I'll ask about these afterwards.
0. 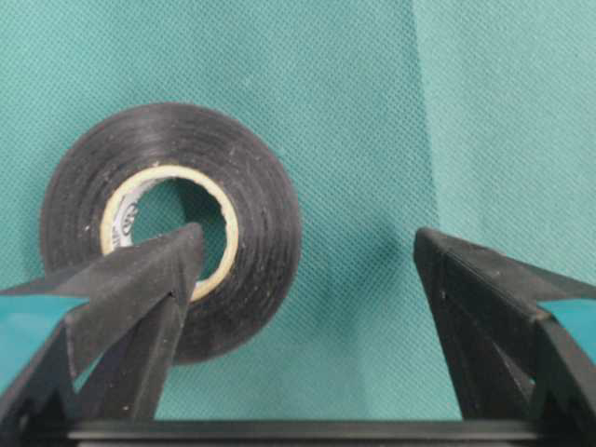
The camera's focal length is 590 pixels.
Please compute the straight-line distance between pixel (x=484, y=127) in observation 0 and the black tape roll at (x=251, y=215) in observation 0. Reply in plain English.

Approximately 7.4 cm.

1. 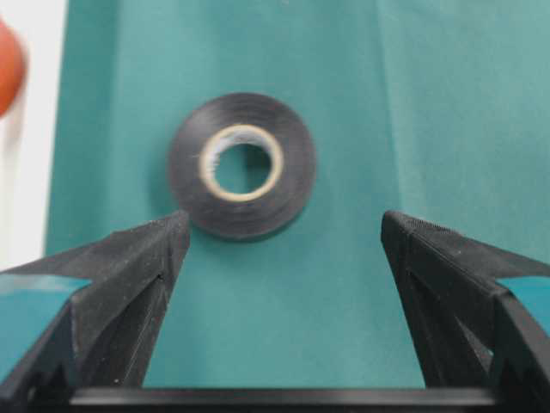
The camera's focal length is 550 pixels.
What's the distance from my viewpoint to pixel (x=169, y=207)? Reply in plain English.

Around 26.6 cm.

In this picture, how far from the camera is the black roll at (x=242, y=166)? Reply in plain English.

Maybe 27.1 cm.

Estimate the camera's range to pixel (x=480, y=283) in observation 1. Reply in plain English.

The camera is 9.7 cm from pixel (x=480, y=283) in observation 1.

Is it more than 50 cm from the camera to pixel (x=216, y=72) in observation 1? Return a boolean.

False

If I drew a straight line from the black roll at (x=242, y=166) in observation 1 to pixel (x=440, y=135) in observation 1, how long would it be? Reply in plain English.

~10.0 cm

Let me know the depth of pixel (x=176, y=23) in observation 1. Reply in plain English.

I'd estimate 29.3 cm.

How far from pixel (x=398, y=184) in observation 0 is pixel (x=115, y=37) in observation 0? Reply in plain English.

~9.4 cm

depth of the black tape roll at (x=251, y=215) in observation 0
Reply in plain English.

The depth is 15.7 cm.

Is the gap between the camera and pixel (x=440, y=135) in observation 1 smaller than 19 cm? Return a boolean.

False

